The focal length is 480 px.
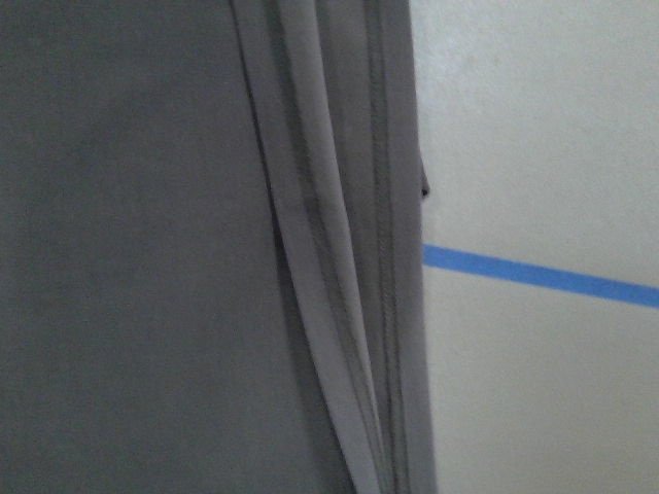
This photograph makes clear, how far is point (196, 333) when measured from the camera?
0.740 feet

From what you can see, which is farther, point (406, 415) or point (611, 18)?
point (611, 18)

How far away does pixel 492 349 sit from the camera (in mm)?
229

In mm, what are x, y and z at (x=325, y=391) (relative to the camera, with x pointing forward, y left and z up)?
(218, 2, -67)

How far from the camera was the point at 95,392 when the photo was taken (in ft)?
0.719

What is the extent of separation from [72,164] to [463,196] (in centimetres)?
17.8

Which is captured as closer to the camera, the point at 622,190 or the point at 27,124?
the point at 27,124

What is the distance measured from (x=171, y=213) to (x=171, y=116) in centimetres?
4.3

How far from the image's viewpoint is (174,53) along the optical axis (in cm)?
21.1

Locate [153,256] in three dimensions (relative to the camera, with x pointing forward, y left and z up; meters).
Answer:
(0.219, 0.081, -0.005)

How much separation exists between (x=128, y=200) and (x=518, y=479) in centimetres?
22.3

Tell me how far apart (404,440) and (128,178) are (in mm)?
170

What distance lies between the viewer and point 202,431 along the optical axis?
0.222 metres

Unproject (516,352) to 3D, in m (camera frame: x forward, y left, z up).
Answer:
(0.231, -0.090, -0.052)

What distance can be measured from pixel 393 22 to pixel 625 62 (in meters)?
0.126

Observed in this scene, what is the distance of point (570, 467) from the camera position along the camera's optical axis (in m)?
0.233

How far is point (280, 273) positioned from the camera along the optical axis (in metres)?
0.219

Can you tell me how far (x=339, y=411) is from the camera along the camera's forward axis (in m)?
0.219

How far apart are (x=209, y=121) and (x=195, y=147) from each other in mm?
13

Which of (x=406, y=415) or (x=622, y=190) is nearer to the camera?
(x=406, y=415)

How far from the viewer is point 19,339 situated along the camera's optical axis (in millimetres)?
212
